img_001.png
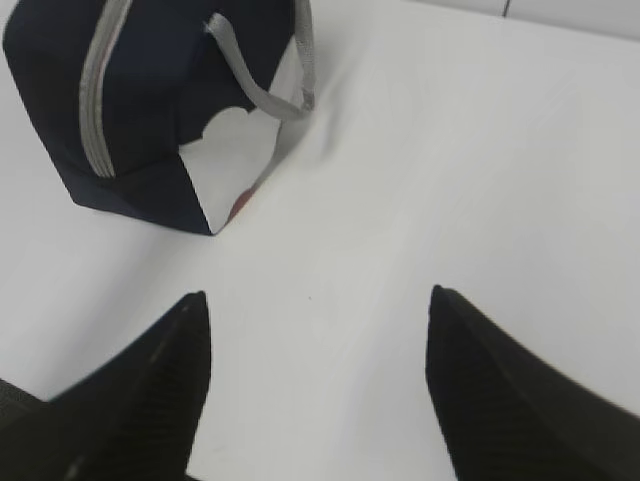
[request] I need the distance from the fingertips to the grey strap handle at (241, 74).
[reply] 25.8cm
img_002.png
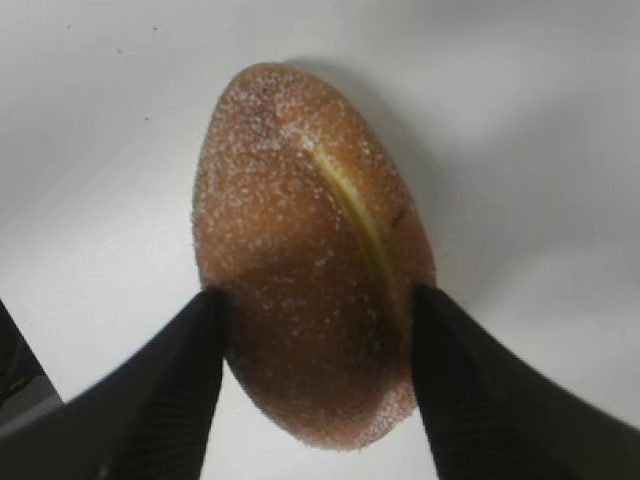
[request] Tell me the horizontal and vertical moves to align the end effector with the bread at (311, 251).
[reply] 0.1cm to the left and 2.1cm up
